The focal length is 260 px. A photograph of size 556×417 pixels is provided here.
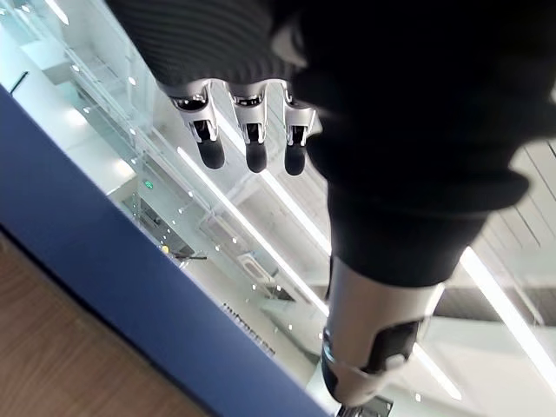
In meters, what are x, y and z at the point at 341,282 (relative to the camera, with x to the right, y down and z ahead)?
(0.015, 0.018, 0.072)

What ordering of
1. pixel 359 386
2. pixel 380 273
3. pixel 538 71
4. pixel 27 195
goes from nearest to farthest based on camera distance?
pixel 538 71 < pixel 380 273 < pixel 359 386 < pixel 27 195

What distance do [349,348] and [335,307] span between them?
14 mm

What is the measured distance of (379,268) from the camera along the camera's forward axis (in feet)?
0.20

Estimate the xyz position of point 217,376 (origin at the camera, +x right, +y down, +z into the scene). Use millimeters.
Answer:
(-47, 110, 181)

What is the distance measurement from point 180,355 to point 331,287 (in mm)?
145

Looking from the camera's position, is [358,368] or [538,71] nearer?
[538,71]

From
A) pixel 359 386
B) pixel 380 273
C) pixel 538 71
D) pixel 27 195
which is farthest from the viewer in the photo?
pixel 27 195

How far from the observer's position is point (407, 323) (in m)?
0.07

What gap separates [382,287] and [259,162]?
0.13 m

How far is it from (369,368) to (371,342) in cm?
1.1

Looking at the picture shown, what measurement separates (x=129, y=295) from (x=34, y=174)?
0.10 metres

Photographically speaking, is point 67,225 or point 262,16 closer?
point 262,16

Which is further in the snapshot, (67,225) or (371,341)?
(67,225)

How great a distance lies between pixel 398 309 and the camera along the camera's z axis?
65mm

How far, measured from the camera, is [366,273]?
0.209 ft

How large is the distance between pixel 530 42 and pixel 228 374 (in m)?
0.22

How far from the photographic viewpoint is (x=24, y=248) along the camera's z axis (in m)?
0.15

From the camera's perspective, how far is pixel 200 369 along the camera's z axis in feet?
0.58

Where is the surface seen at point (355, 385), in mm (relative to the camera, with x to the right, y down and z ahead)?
(23, 55, 85)

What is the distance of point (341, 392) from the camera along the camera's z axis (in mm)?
92

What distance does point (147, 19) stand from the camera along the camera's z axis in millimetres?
63

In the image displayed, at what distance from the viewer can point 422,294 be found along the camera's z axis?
0.06 m
